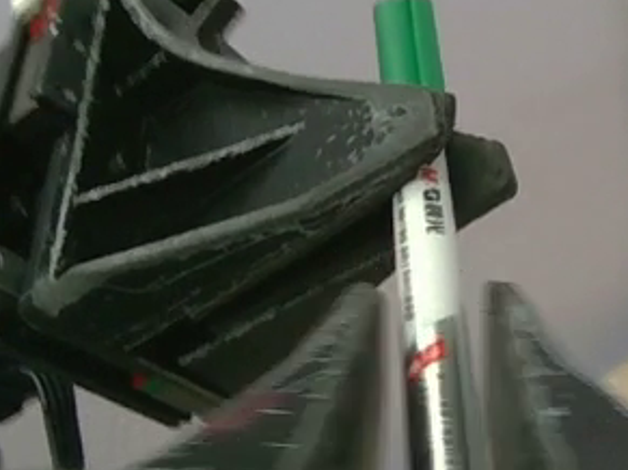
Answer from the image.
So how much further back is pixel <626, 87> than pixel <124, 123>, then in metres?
0.646
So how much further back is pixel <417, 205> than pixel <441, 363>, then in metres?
0.025
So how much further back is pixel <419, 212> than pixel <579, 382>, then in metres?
0.059
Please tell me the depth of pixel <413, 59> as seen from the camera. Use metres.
0.173
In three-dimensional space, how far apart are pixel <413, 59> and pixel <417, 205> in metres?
0.032
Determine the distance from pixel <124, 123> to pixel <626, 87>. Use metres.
0.740
